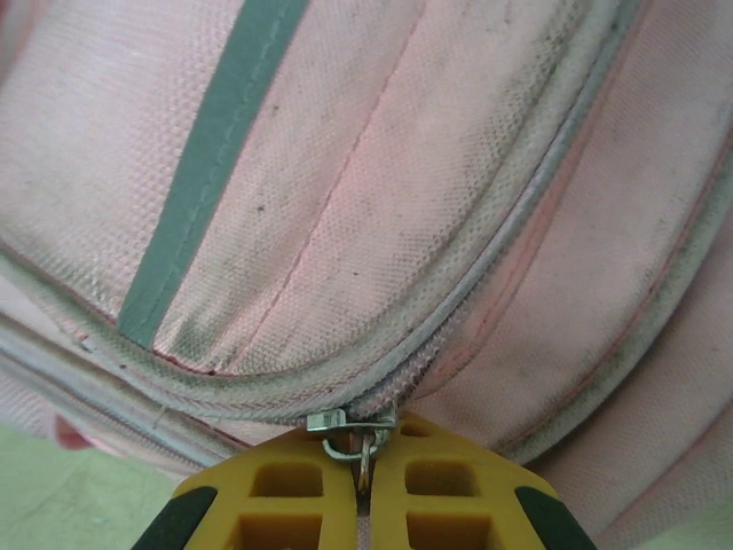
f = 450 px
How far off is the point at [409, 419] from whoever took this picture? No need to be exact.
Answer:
Maybe 9 centimetres.
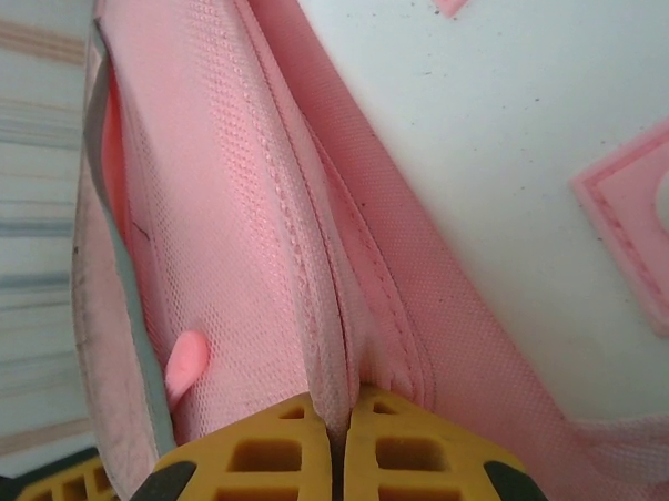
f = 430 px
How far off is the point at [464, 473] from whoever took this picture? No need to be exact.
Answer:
Maybe 6 centimetres.
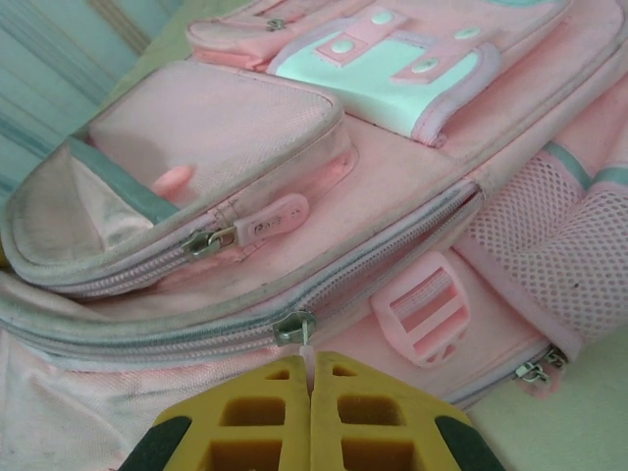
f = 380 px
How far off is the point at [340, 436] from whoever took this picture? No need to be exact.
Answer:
Maybe 6 centimetres.
